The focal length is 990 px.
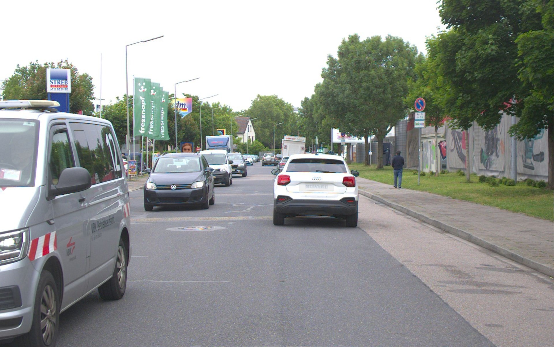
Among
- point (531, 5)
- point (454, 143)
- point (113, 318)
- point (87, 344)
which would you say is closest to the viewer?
point (87, 344)

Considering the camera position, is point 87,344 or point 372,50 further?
point 372,50

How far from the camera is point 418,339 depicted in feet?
27.2

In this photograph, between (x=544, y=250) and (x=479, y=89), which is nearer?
(x=544, y=250)

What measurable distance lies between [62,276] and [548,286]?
7.01 meters

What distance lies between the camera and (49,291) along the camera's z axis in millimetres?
7227

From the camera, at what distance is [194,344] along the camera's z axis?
806 centimetres

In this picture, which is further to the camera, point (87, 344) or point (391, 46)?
point (391, 46)

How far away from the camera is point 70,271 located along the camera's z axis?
26.2ft

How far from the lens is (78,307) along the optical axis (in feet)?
26.8

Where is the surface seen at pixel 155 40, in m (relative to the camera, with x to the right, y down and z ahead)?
(-7.41, -7.99, 61.38)

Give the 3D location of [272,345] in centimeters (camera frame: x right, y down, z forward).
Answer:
(-2, 140, 792)

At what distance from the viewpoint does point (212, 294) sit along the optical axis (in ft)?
35.3

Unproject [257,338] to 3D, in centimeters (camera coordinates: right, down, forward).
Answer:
(-15, 140, 826)

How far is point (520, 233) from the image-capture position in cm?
1861

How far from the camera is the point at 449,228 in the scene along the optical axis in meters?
21.8

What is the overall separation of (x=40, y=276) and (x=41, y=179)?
174 centimetres

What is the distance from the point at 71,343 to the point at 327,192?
12.1m

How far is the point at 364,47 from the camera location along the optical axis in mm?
76192

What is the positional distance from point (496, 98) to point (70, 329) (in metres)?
25.2

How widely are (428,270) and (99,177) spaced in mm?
6569

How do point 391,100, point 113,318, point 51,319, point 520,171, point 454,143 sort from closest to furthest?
point 51,319 → point 113,318 → point 520,171 → point 454,143 → point 391,100

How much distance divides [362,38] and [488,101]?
4603cm
